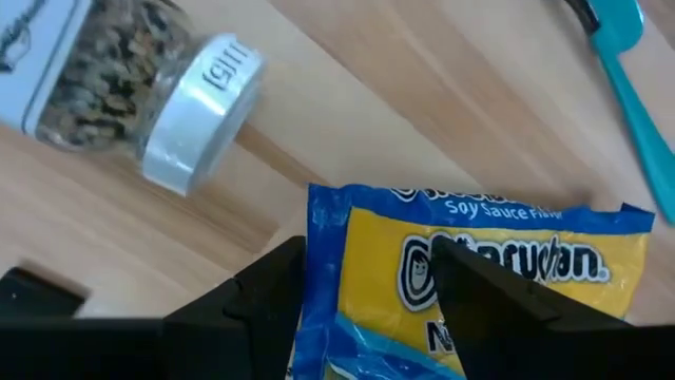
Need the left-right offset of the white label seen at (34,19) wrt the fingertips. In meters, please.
0.069 m to the left.
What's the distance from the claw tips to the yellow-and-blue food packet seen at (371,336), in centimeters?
2.6 cm.
